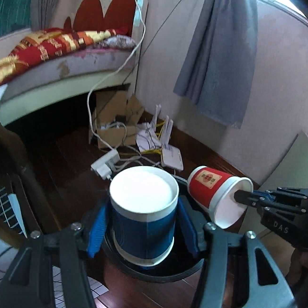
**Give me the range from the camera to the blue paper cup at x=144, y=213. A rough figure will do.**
3 in

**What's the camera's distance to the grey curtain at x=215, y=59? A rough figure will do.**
15 in

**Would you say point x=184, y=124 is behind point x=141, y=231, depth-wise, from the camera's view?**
Yes

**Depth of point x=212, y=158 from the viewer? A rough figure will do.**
29 in

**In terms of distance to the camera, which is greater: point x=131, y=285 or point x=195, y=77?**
Point x=195, y=77

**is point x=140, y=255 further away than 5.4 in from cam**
No

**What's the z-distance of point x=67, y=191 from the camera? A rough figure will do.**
19 in

